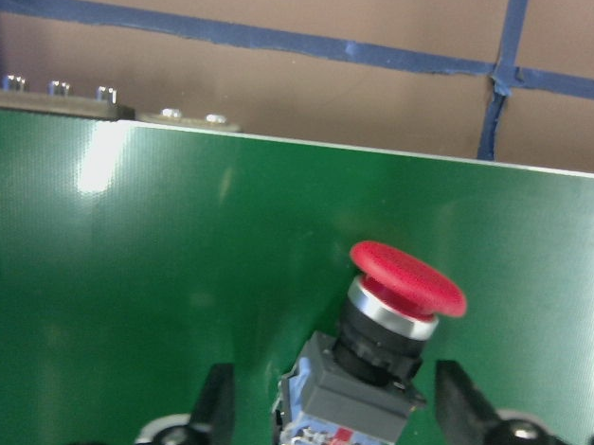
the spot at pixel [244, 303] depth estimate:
17.0 cm.
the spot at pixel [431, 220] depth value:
16.7 cm.
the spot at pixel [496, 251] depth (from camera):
16.8 cm.
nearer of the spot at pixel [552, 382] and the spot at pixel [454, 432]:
The spot at pixel [454, 432].
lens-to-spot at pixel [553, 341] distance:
17.5 cm.
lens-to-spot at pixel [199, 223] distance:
16.2 cm.
